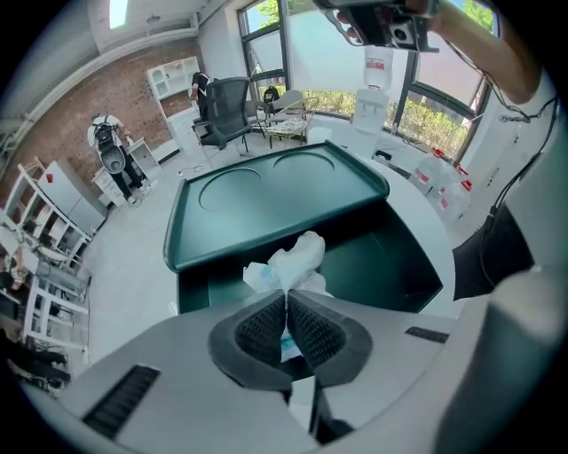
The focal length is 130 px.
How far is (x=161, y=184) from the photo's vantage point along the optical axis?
194.6cm

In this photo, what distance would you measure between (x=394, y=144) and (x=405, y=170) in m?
0.44

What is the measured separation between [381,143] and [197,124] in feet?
7.93

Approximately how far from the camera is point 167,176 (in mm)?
2118

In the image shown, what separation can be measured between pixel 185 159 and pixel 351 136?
3.27 m

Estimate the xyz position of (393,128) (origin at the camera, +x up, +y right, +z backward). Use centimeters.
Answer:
(139.5, 157.8, -135.5)

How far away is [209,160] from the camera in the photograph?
5.691 feet

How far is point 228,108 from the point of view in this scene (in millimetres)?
1189

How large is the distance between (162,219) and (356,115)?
2789mm

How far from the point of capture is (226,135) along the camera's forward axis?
1.37m

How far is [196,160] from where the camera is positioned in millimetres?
2281

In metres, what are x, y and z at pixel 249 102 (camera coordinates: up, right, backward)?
(2.305, -0.643, -1.962)

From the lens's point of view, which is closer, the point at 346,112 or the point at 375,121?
the point at 375,121

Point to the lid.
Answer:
(267, 196)

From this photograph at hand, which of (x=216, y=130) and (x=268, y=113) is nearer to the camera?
(x=216, y=130)

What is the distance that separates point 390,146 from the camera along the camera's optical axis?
1.48 m

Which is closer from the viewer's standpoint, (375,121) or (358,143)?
(375,121)

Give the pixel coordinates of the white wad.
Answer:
[293,262]

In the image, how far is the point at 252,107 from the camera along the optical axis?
205.3 centimetres
